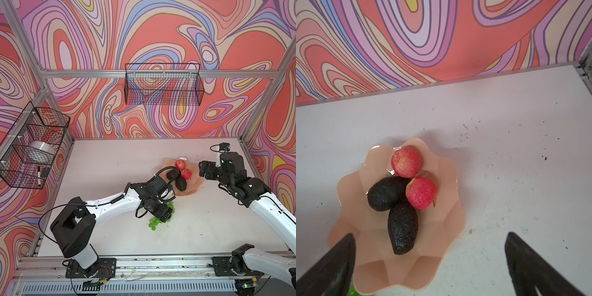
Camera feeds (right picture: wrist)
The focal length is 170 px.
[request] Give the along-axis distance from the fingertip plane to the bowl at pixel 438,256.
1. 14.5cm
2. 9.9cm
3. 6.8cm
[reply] 2
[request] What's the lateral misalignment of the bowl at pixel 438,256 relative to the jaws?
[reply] Right by 1.8cm.
